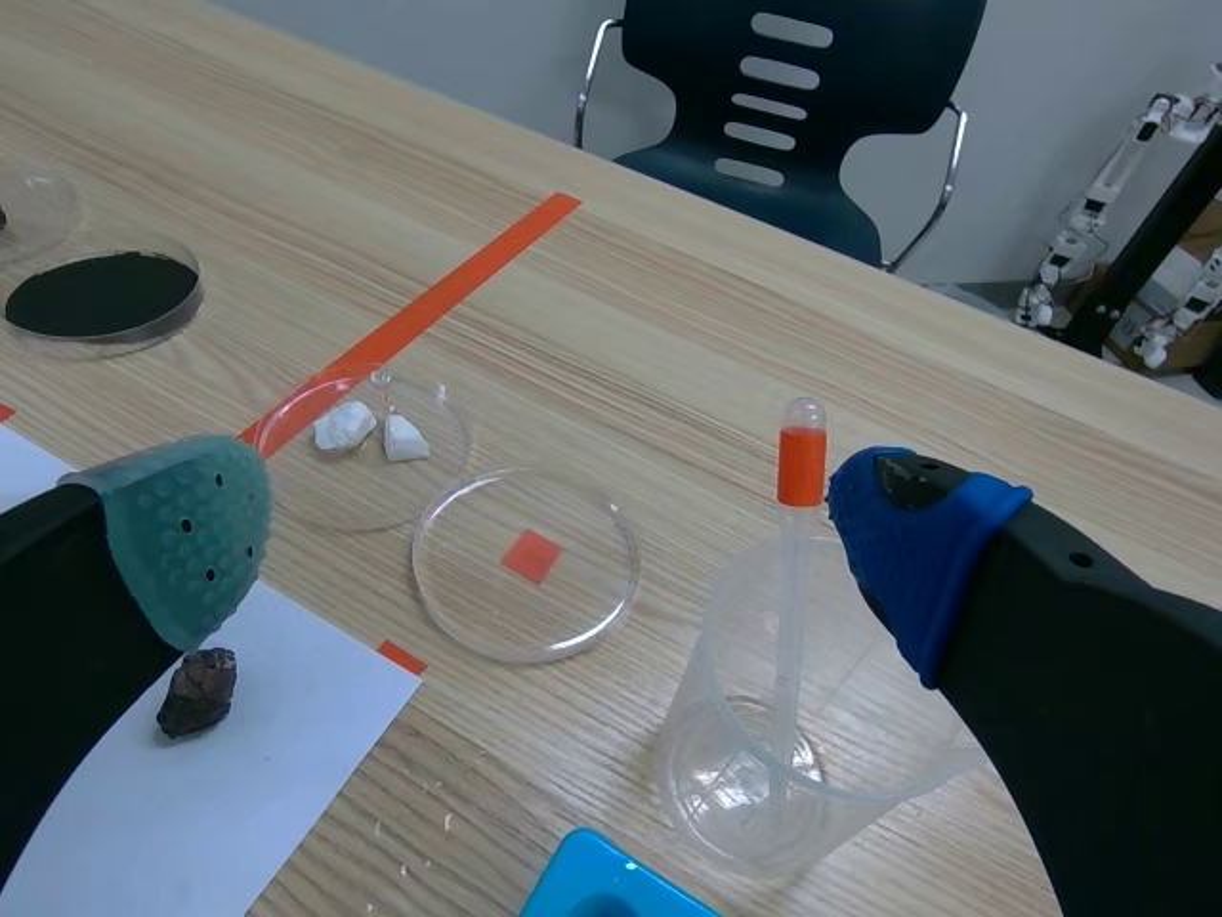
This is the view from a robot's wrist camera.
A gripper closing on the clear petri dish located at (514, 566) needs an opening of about 0.093 m.
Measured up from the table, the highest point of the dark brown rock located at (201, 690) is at 0.020 m.
